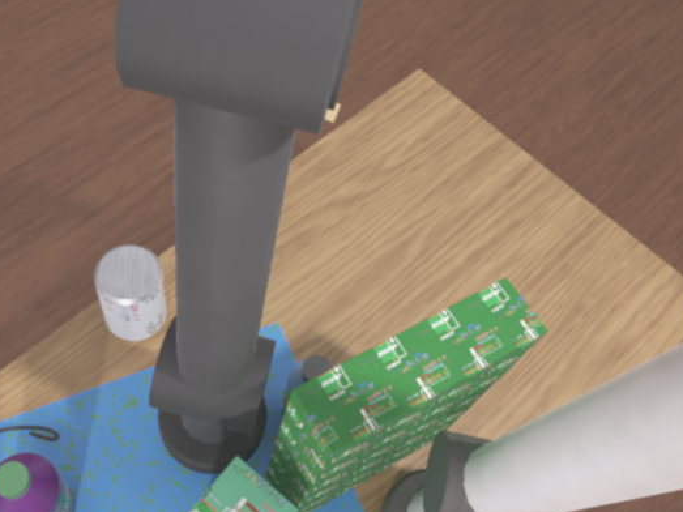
Q: Distance between point 513,294 and the bottle seen at 29,499 please
(in millimetres)
A: The distance is about 460 millimetres.
Q: Need to know how much deeper point 408,508 is than the box seen at 397,396. (in millimetres)
A: Around 235 millimetres deeper.
Q: What distance separates the can seen at 131,291 from the camera in millimetres?
A: Roughly 785 millimetres.
Q: Measured from the camera, is point 7,166 farther than the bottle seen at 29,499? Write 1 for yes and 0 for no.
A: 1
Q: Please compute the straight-line distance between point 190,148 and the can seen at 131,291. (in millimetres)
A: About 422 millimetres, straight-line.
